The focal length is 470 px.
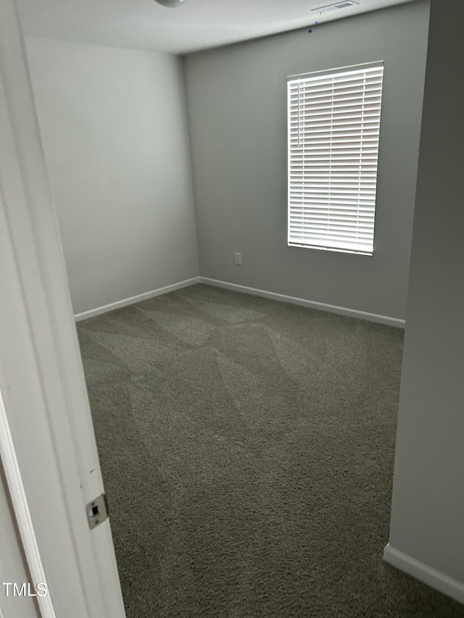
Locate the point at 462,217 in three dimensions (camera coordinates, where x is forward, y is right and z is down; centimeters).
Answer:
(128, 63, -25)

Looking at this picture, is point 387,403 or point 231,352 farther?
point 231,352

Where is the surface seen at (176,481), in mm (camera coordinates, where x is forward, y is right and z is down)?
(2230, -265, 823)

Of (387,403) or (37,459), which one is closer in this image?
(37,459)

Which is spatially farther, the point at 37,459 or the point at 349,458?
the point at 349,458

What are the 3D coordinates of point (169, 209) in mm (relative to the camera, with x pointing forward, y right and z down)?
(4875, -654, -1035)

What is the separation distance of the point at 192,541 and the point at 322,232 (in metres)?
2.93

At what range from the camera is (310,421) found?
2641mm

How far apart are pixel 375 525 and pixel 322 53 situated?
11.1ft

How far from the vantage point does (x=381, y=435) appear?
2502mm

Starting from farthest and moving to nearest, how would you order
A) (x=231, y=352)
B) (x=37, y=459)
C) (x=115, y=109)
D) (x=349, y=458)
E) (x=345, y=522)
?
1. (x=115, y=109)
2. (x=231, y=352)
3. (x=349, y=458)
4. (x=345, y=522)
5. (x=37, y=459)

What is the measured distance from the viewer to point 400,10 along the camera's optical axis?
3217 millimetres

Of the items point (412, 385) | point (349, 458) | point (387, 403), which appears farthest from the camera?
point (387, 403)

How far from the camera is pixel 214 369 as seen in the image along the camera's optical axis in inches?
130

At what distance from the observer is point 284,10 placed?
10.3ft

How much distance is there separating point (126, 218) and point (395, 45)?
2694 millimetres

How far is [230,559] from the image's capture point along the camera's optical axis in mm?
1809

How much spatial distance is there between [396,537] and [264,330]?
2.35m

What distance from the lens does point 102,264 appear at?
176 inches

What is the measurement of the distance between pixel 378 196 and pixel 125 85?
2.46m

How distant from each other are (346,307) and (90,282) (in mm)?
2392

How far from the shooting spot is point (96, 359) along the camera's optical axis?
3559 millimetres

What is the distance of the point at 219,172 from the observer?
186 inches
